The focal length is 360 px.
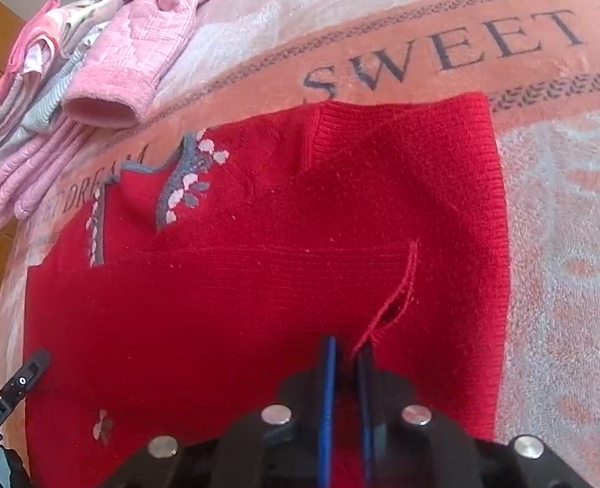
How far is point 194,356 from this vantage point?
0.16 meters

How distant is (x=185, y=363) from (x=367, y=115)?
0.503 feet

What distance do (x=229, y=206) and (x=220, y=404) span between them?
109 millimetres

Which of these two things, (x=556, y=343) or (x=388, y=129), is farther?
(x=388, y=129)

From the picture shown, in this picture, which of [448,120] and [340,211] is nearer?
[448,120]

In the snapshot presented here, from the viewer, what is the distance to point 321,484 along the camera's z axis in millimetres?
63

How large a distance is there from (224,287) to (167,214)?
0.270 feet

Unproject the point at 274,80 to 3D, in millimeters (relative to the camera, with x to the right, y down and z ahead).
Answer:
(-22, -122, 252)

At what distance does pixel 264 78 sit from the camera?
0.26 metres

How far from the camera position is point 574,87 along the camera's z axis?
5.04 inches

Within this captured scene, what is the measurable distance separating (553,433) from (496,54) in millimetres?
189

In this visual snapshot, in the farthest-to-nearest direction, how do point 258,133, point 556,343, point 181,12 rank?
point 181,12, point 258,133, point 556,343

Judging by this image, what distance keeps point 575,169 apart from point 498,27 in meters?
0.11

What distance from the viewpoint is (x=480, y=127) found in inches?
4.97

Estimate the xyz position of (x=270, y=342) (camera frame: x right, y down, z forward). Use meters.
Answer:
(-0.013, 0.040, 0.145)

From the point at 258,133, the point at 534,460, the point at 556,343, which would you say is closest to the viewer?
the point at 534,460

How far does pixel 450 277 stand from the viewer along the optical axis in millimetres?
121

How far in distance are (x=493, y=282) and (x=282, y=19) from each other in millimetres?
303

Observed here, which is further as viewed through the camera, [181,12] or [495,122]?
[181,12]

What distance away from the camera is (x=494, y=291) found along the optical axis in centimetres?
11.2

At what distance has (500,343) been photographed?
0.11 metres

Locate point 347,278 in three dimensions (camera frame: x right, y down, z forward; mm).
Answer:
(18, 13, 138)

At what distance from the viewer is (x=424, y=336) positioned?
0.391 ft
